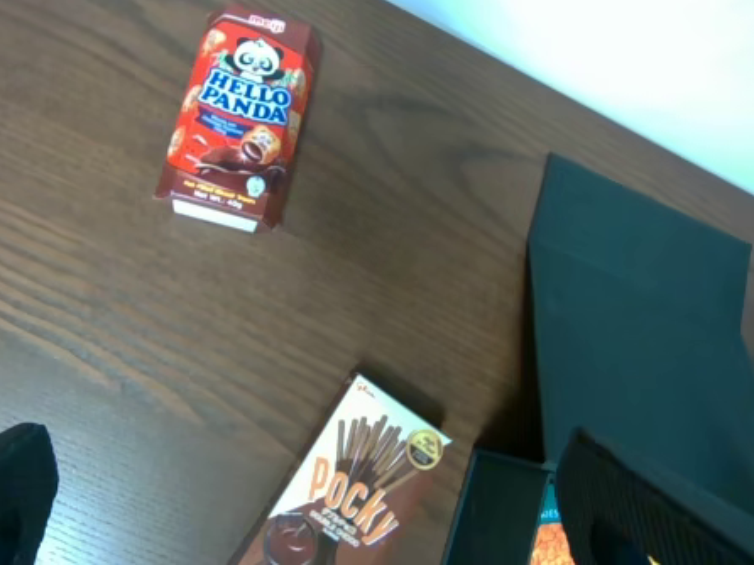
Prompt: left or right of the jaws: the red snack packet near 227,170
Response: left

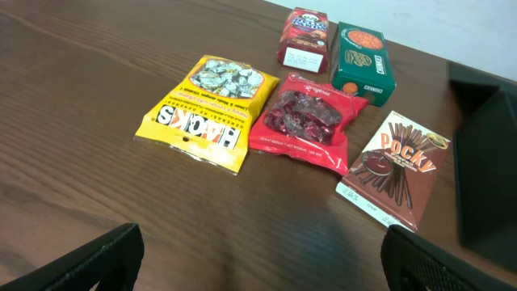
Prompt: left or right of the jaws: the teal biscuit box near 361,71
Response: right

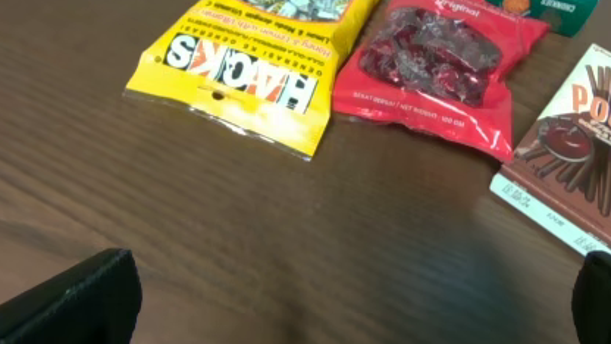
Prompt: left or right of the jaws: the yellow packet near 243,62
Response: left

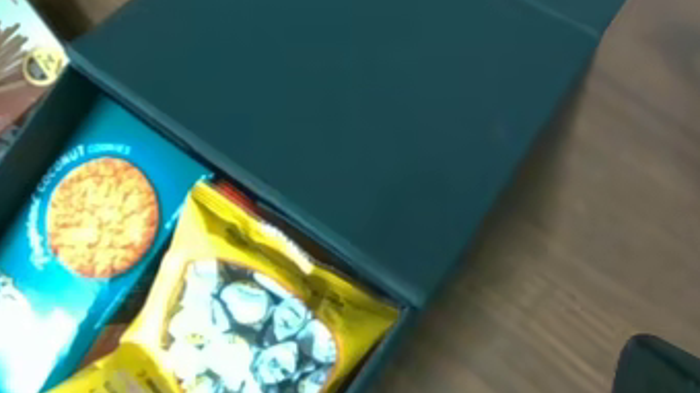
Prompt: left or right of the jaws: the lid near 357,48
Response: right

